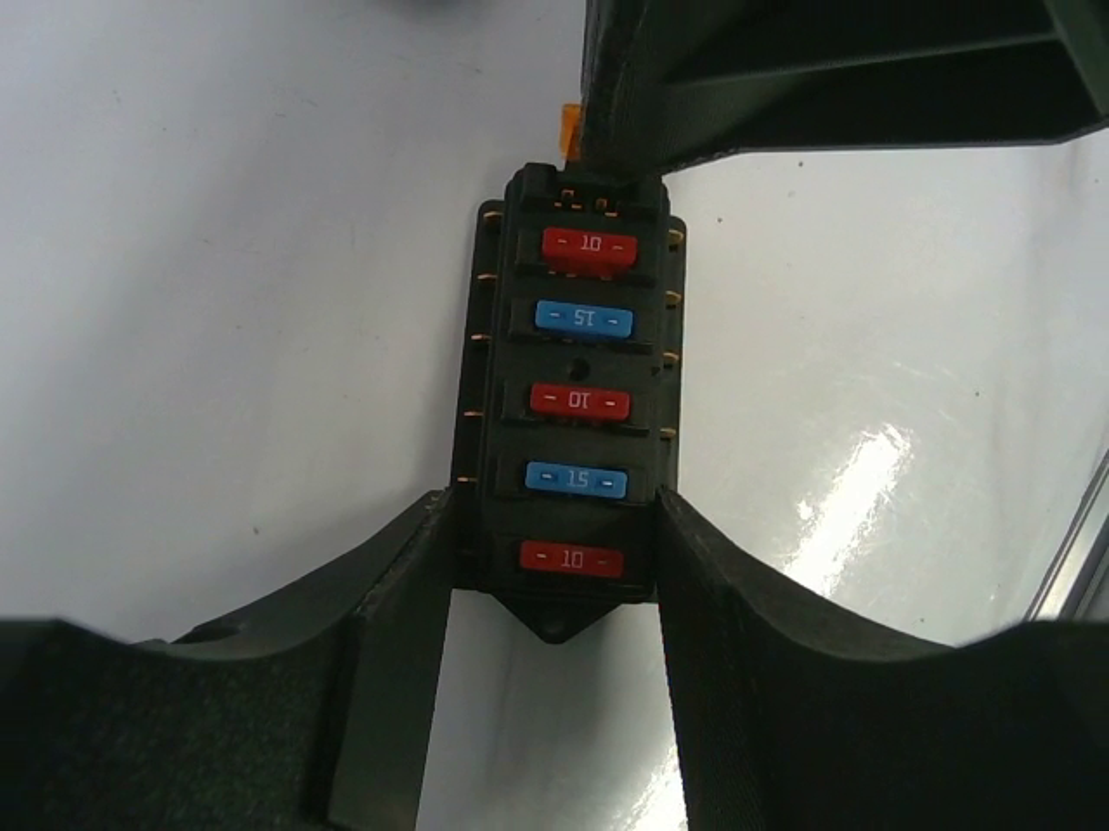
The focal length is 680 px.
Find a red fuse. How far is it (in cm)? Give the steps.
Location: (576, 251)
Endpoints: (543, 248), (634, 258)
Apparent size = sqrt((634 - 543)**2 + (258 - 248)**2) = 92 px
True size ~ 1.9 cm
Distance from the camera = focal length * true size / apparent size = 680 * 1.9 / 92 = 14.0 cm
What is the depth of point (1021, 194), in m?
0.188
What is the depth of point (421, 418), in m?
0.163
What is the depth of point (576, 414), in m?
0.136
